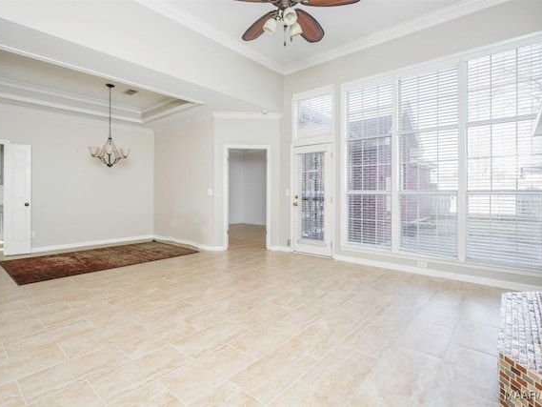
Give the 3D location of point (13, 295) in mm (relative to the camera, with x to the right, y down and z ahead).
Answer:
(-3008, 1068, 3258)

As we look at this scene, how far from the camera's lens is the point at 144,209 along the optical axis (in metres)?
7.39

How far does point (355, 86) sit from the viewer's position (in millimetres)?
4882

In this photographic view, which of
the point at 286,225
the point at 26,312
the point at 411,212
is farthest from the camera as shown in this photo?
the point at 286,225

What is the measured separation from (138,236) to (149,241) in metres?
0.49

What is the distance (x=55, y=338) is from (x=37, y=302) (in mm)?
1072

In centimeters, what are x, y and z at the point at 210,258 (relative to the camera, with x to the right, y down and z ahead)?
(-110, 101, 521)

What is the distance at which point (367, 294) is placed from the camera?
344cm

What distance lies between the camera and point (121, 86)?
17.2ft

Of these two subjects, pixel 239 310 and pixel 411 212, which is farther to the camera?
pixel 411 212

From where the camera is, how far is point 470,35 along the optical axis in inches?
153

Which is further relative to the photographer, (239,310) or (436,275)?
(436,275)

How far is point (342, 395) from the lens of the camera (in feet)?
5.62

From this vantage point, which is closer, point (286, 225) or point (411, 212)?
point (411, 212)

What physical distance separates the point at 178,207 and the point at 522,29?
647 centimetres

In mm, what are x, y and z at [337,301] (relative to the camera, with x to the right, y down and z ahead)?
(728, 1077, 3189)

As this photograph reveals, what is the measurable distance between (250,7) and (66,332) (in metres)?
4.21

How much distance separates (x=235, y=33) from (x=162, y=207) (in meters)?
4.50

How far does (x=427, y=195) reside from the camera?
4.27 m

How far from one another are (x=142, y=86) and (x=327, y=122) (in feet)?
10.3

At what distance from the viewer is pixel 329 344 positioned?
7.48 feet

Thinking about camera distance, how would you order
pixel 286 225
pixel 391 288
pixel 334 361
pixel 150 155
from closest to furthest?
pixel 334 361 → pixel 391 288 → pixel 286 225 → pixel 150 155

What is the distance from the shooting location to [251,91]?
507 cm
